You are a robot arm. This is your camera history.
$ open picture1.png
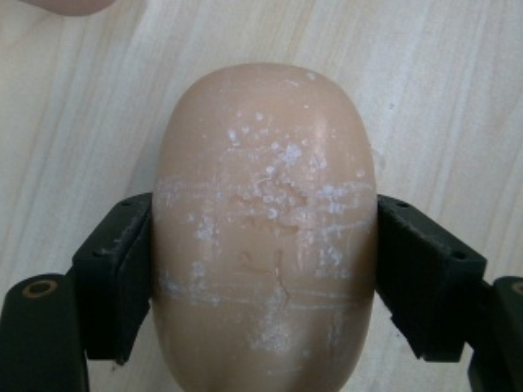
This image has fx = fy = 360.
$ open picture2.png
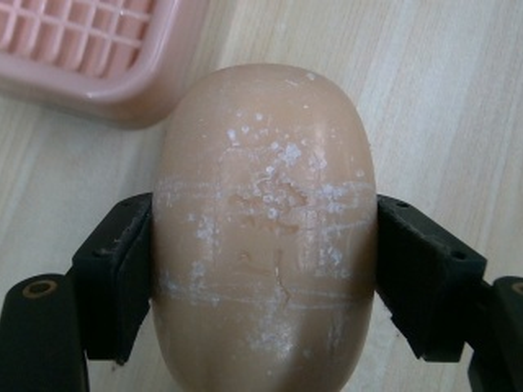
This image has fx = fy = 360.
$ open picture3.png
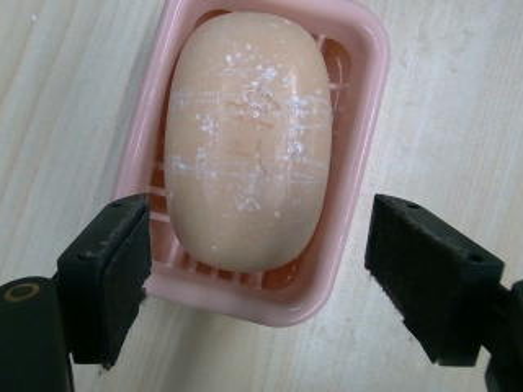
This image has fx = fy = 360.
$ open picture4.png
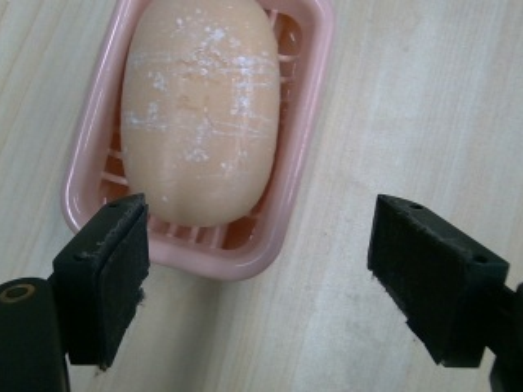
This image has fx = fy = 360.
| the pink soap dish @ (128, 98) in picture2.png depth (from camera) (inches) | 4 |
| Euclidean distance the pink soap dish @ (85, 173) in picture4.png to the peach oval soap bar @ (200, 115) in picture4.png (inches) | 2 |
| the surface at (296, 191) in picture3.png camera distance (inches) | 5 |
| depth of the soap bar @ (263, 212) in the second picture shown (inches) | 3 |
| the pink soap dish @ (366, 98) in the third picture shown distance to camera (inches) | 5 |
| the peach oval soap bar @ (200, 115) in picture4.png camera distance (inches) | 5 |
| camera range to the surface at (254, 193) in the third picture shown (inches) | 4 |
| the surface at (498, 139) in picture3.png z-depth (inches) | 7 |
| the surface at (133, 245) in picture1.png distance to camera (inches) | 3 |
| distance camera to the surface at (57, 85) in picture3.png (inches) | 6 |
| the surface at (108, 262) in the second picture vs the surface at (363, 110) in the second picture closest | surface at (108, 262) in the second picture |
